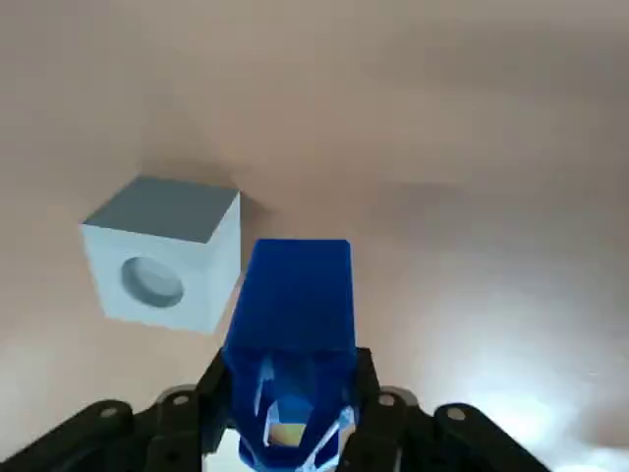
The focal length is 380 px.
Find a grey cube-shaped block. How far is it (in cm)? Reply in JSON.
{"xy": [162, 243], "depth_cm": 26.3}
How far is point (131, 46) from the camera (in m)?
0.27
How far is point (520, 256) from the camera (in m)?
0.32
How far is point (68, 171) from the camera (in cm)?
33.0
